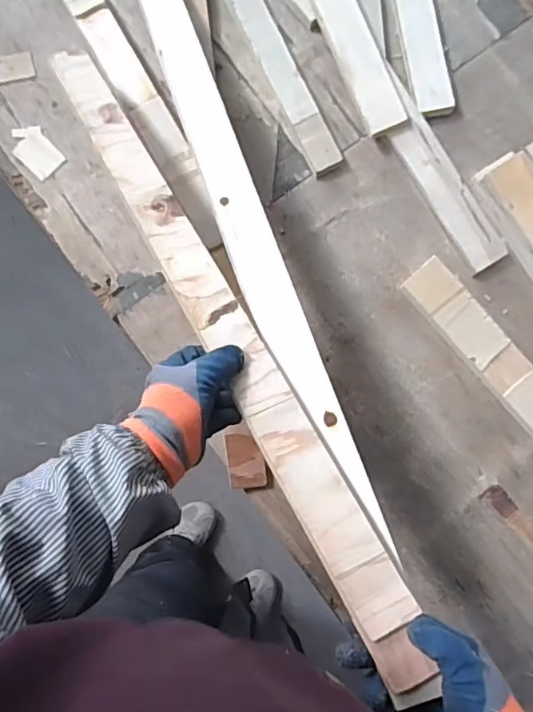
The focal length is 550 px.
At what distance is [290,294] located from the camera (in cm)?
57.4

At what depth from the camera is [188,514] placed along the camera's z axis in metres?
1.22

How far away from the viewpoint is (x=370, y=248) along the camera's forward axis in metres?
0.79

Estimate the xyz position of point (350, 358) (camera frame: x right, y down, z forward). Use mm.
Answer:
(106, 13, 746)

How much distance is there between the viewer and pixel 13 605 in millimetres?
295

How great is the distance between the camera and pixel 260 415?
0.49 metres

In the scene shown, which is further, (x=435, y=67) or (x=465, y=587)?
(x=435, y=67)

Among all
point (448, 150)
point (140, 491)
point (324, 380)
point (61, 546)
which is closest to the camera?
point (61, 546)

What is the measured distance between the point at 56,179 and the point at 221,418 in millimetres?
432

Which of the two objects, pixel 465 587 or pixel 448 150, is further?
pixel 448 150

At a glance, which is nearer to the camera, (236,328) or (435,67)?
(236,328)

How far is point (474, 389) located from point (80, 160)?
0.59 metres

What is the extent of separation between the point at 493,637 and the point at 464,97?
0.71m

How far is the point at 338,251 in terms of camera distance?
2.556 ft

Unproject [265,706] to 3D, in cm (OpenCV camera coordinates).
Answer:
(0.0, 16.0, 22.8)

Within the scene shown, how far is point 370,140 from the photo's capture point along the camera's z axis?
812 mm

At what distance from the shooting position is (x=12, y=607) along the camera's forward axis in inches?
11.57

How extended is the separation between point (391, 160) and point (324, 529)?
0.55 m

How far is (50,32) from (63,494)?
674 millimetres

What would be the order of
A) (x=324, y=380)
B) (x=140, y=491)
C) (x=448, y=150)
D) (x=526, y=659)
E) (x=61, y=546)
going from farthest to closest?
(x=448, y=150) > (x=526, y=659) > (x=324, y=380) > (x=140, y=491) > (x=61, y=546)

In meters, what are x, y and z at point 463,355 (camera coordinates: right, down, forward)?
(0.251, 0.010, 0.751)

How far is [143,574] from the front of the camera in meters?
0.70

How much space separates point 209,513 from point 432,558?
64.9 centimetres
